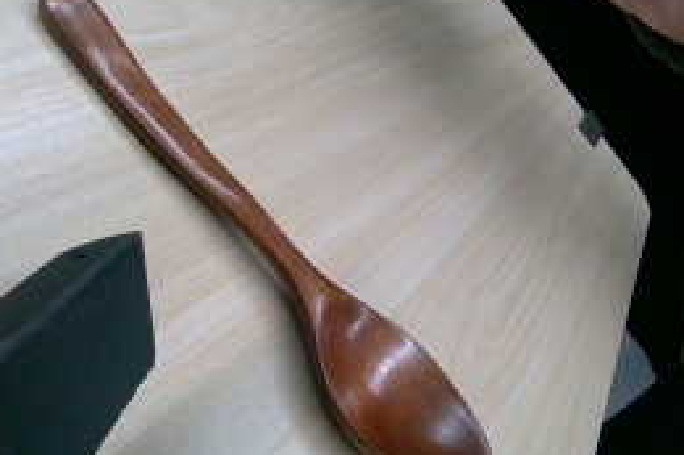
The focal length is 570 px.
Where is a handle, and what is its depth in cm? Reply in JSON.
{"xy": [80, 24], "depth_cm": 16.0}
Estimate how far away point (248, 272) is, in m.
0.165
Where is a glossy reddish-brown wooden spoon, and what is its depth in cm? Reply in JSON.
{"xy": [401, 411], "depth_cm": 16.3}
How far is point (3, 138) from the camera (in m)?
0.136
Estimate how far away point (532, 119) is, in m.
0.378
